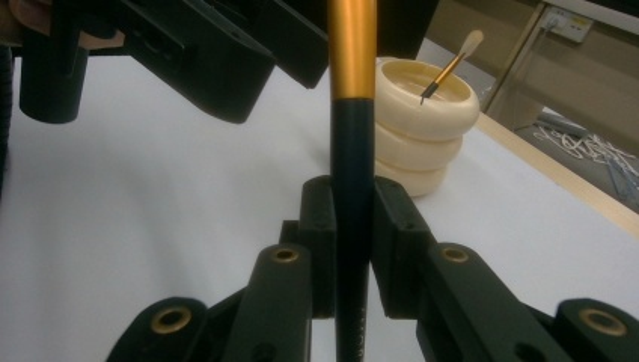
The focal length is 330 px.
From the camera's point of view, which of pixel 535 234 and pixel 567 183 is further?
pixel 567 183

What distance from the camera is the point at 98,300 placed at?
0.630ft

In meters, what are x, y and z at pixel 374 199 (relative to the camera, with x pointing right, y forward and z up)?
(0.014, 0.085, -0.005)

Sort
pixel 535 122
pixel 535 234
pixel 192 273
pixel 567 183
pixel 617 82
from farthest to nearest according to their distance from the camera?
1. pixel 535 122
2. pixel 617 82
3. pixel 567 183
4. pixel 535 234
5. pixel 192 273

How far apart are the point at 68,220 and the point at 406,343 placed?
0.796ft

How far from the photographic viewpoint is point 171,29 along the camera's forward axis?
0.09 m

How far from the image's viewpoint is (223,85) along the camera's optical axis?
89 mm

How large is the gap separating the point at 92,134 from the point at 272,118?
0.17 m

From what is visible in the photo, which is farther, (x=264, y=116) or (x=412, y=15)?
(x=412, y=15)

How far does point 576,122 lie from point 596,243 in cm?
133.7

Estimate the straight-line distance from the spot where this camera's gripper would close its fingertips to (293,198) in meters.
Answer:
0.17

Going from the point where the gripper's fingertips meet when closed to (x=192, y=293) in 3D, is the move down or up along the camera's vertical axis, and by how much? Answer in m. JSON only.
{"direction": "down", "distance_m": 0.064}

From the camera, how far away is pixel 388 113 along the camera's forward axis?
25.7 cm

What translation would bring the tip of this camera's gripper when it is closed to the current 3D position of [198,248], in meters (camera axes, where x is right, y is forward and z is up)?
(-0.094, 0.118, -0.041)

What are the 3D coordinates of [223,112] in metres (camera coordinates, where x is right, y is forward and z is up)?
(-0.027, 0.094, 0.020)

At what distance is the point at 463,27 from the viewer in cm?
157.4

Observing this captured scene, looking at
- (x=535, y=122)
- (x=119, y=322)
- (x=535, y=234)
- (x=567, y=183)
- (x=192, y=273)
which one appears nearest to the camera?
(x=119, y=322)

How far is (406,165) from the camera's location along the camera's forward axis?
0.901 feet

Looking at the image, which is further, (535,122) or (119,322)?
(535,122)

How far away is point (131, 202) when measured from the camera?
0.815 ft

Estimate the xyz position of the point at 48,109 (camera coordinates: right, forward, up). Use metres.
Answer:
(-0.149, 0.179, 0.040)

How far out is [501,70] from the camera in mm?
1499

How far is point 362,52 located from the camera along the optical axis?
7.5 cm

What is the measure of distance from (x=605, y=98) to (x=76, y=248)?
165.4 centimetres

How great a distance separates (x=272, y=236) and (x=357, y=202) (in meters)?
0.18

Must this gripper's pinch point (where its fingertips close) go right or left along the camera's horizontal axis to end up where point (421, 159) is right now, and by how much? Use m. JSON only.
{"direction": "right", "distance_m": 0.075}
